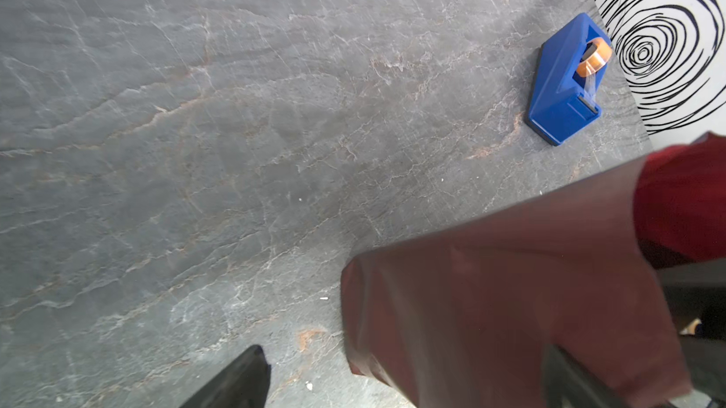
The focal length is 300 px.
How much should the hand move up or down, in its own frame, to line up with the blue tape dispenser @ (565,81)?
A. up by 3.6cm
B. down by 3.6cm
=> A
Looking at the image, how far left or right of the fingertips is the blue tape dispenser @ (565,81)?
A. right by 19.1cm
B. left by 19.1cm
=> A
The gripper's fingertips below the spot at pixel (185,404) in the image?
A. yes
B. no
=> B
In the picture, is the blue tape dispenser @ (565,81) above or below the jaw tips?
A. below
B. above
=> B
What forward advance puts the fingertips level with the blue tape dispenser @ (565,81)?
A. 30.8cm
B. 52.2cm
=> A
